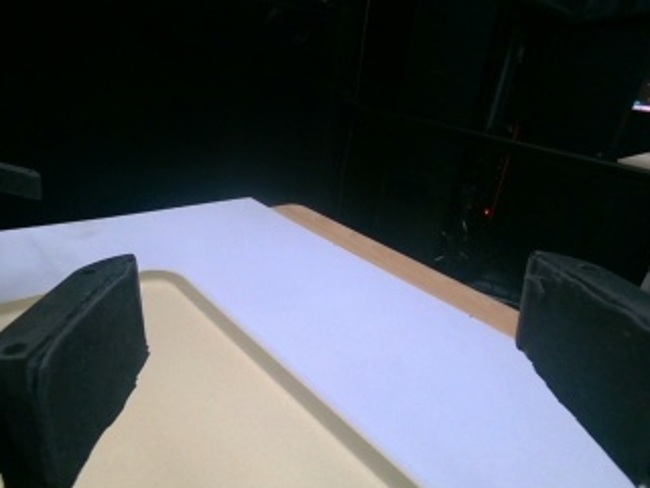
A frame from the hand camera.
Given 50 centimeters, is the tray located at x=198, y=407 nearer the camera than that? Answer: yes
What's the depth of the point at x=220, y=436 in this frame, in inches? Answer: The depth of the point at x=220, y=436 is 10.9 inches.
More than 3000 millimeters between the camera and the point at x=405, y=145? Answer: no
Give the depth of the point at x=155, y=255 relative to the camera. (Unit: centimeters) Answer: The camera is separated from the point at x=155, y=255 by 48.9 centimeters.
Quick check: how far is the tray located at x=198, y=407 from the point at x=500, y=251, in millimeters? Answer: Straight-line distance, the tray located at x=198, y=407 to the point at x=500, y=251: 1986 millimeters.
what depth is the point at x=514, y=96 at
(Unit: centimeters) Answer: From the lens, the point at x=514, y=96 is about 197.0 centimeters away.
